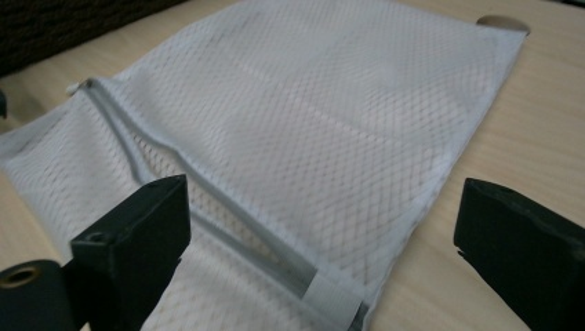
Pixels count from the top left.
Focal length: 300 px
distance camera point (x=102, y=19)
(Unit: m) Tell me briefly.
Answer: Point (x=102, y=19) sits about 0.318m away.
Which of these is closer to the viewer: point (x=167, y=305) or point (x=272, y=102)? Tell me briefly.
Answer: That would be point (x=167, y=305).
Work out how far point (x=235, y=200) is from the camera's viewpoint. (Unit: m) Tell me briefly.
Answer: It's about 0.188m away.
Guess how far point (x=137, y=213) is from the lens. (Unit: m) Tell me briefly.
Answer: Depth: 0.070m.
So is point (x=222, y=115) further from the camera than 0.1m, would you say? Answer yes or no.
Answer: yes
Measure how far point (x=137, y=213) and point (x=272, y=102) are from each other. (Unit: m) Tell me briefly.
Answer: Somewhere around 0.188m.
